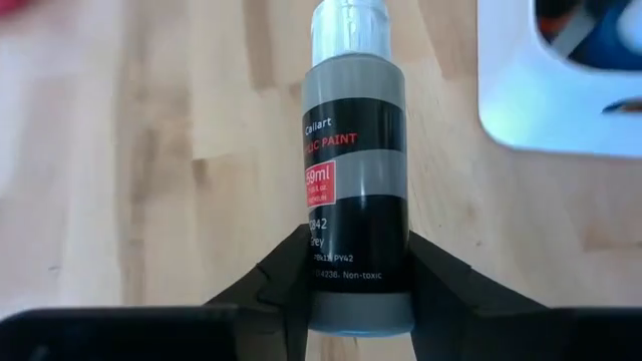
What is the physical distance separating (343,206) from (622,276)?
0.594ft

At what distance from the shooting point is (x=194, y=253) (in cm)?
19.7

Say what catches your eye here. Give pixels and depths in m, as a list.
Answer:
- grey paint bottle (355, 191): 0.084 m

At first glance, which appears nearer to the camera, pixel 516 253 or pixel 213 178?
pixel 516 253

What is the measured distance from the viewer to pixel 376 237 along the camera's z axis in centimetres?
8.3

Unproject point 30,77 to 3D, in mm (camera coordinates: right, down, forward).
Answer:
(-229, -83, 251)

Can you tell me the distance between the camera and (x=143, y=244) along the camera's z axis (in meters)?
0.202

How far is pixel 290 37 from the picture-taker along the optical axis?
0.240m

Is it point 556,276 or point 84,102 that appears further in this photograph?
point 84,102

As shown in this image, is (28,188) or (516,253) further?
(28,188)

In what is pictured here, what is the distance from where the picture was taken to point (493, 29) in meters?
0.188

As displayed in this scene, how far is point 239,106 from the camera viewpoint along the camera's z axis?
0.740 ft

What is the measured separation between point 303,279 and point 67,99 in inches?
10.38

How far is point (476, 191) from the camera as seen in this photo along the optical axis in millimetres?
192

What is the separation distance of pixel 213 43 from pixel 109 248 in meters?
0.161

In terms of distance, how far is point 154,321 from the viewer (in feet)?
0.116

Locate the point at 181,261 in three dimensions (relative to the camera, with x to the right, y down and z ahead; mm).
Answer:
(-87, 47, 196)
